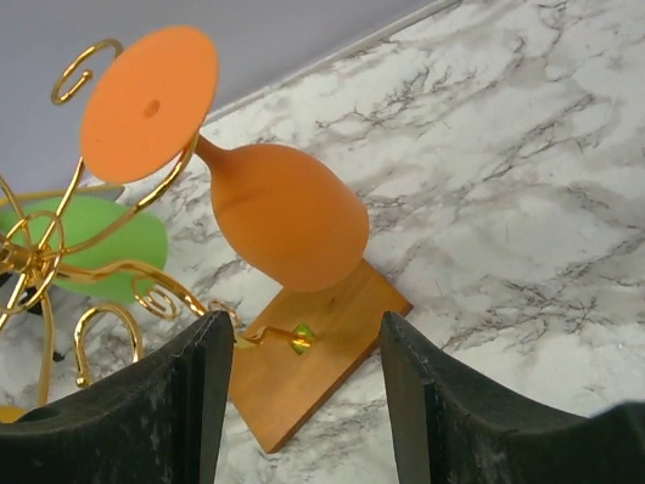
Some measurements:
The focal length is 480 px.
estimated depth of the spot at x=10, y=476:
1.9in
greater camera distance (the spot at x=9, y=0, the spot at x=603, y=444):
the spot at x=9, y=0
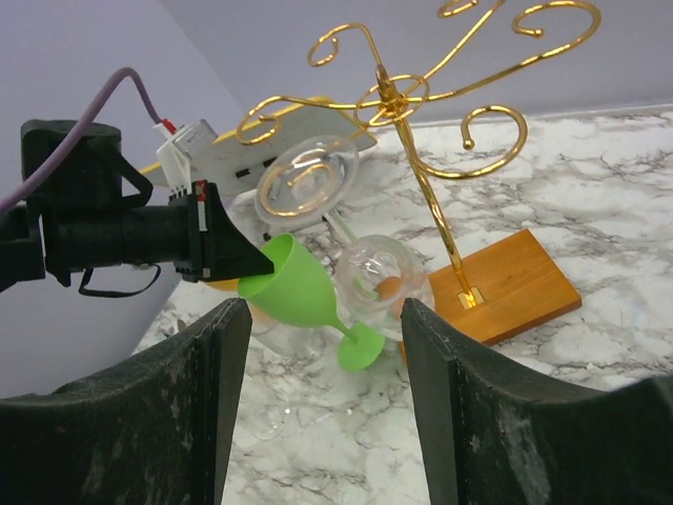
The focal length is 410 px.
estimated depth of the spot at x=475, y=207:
24.3in
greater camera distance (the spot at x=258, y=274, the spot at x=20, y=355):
the spot at x=20, y=355
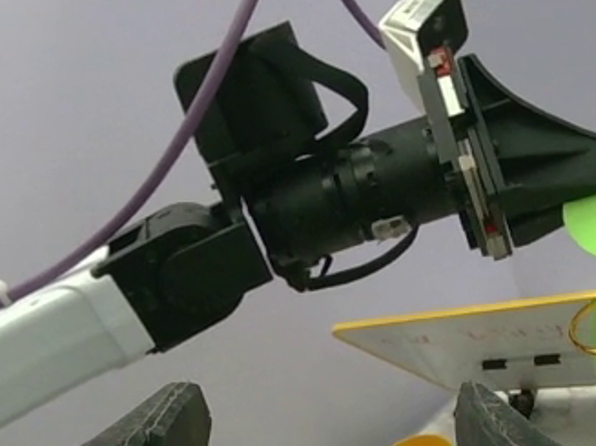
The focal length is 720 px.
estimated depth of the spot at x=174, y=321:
15.1in
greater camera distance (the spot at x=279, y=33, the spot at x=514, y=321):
the spot at x=514, y=321
